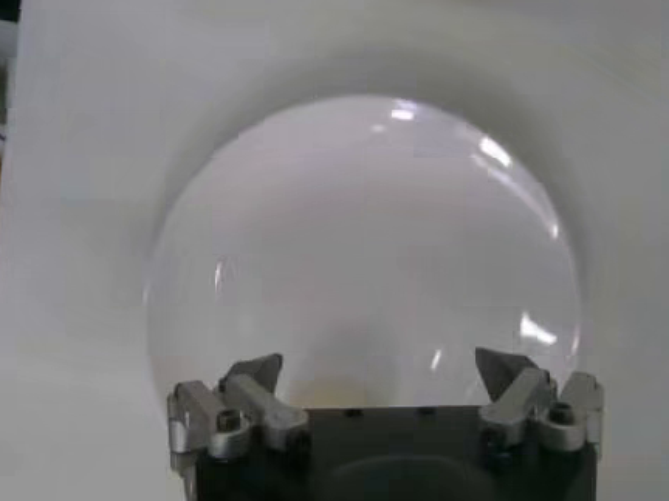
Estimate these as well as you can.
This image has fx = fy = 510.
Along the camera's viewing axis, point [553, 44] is 38.6 cm out.
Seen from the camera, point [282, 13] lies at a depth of 38.2 cm.
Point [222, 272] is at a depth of 37.7 cm.
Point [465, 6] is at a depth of 38.4 cm.
